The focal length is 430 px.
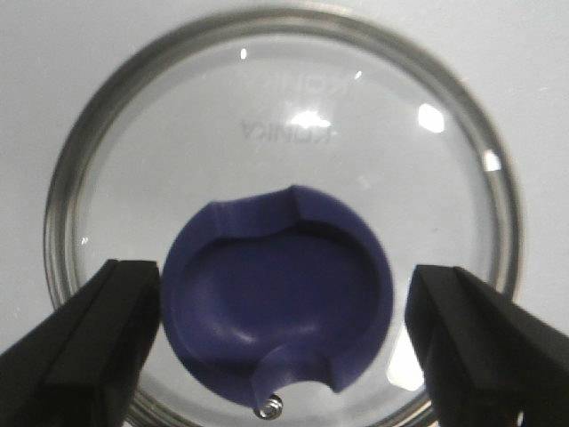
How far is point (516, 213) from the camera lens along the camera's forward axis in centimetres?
16.5

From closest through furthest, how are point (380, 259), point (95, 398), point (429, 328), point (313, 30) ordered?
point (95, 398)
point (429, 328)
point (380, 259)
point (313, 30)

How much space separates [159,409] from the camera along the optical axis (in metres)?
0.181

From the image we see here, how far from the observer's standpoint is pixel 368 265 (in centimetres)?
11.8

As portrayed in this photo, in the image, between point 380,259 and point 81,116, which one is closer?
point 380,259

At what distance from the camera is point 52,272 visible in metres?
0.174

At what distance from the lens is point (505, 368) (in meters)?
0.075

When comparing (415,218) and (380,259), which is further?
(415,218)

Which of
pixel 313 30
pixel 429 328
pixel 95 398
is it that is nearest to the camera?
pixel 95 398

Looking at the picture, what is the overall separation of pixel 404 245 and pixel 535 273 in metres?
0.051

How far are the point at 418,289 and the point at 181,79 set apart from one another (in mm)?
118

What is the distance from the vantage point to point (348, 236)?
116mm

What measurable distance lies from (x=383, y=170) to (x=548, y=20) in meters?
0.079

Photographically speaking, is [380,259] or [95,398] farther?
[380,259]

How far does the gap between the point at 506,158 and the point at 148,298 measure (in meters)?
0.136

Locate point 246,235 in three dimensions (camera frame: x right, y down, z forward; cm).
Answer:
(-1.1, 1.1, 12.0)

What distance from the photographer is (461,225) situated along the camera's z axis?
0.167 metres

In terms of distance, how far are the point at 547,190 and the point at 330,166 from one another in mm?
81

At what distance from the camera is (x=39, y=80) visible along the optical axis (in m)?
0.166

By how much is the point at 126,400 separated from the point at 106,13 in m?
0.136

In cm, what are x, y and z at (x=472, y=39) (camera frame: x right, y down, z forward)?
(6.8, -5.6, 15.9)

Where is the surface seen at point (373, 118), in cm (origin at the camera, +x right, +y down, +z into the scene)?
(3.4, -2.8, 16.6)

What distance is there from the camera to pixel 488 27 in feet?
0.521
